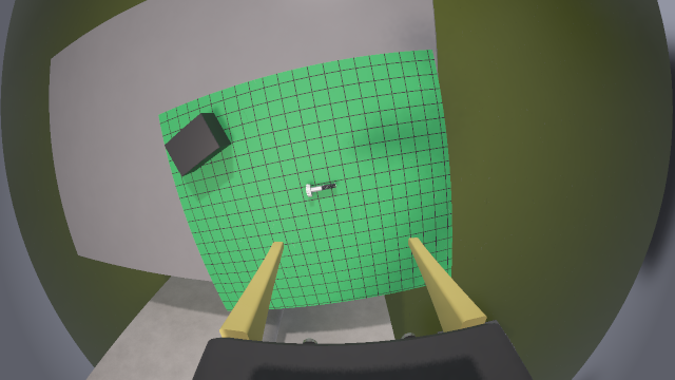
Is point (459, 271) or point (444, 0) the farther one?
point (459, 271)

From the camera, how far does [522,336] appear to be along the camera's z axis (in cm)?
167.3

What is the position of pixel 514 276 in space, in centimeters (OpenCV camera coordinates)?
(128.2, 62.4, 144.9)

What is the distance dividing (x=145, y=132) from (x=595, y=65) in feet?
8.191

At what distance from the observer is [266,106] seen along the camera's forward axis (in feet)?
1.098

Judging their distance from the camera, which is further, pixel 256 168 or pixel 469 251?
pixel 469 251

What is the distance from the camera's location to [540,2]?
0.922 metres

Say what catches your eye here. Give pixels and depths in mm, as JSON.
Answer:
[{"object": "bolt", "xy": [317, 188], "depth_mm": 355}, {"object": "box", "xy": [197, 143], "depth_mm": 307}]

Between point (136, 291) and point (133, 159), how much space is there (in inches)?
76.82

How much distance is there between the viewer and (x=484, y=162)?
122.5 centimetres

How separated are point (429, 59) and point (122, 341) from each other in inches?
43.33

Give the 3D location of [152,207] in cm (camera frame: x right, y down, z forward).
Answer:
(-34.3, 3.2, 38.1)

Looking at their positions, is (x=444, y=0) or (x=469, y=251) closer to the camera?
(x=444, y=0)

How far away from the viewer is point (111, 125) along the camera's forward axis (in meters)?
0.336

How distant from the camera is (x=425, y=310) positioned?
150.4 centimetres

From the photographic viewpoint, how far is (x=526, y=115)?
3.754 feet

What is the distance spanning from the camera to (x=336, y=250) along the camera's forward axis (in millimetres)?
397

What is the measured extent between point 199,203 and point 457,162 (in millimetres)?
1221
